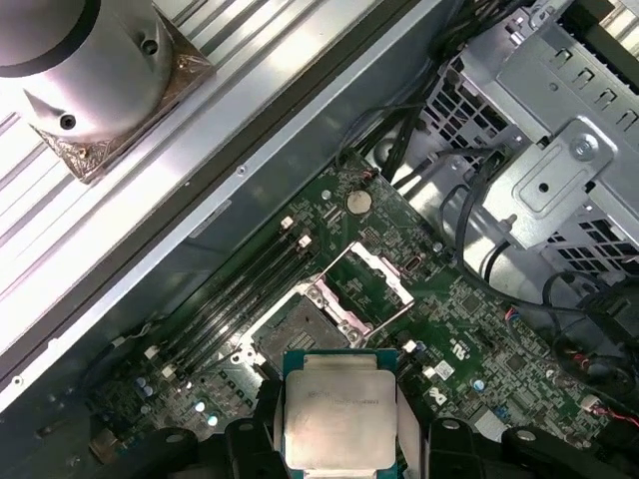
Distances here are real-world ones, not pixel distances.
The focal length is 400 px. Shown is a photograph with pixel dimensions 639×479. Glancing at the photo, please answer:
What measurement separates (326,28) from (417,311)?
0.266m

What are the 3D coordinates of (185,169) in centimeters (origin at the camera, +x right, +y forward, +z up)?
(-11.9, 35.6, 6.7)

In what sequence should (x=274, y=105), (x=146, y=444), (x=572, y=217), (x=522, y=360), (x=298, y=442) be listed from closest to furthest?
(x=146, y=444) < (x=298, y=442) < (x=274, y=105) < (x=572, y=217) < (x=522, y=360)

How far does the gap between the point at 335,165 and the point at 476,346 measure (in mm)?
185

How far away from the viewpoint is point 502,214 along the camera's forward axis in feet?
0.802

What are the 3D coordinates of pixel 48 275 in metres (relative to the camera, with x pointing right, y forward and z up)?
(-0.241, 0.351, -0.029)

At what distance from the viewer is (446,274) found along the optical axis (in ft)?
1.058

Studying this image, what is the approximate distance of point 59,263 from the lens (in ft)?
1.155

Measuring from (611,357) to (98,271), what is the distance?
352 mm

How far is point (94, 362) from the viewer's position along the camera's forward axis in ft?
0.880

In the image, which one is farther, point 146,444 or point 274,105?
point 274,105

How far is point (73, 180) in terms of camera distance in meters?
0.359

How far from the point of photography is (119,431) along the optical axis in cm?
30.9

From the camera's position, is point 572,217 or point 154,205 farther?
point 154,205

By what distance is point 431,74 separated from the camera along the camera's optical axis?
0.303 meters

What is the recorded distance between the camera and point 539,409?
313mm

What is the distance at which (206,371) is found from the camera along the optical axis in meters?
0.320

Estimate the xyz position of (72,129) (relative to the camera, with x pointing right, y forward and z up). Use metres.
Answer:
(-0.207, 0.332, 0.097)

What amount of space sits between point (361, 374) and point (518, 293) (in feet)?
0.772

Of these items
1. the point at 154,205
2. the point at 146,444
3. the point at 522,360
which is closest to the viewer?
the point at 146,444

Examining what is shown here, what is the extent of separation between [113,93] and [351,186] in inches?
8.02

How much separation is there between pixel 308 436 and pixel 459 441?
0.066 meters

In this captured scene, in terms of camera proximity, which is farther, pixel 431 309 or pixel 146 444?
pixel 431 309
